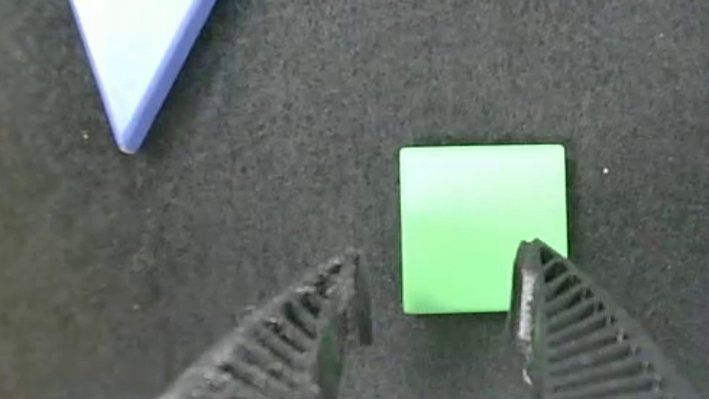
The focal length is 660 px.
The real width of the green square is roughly 36 mm.
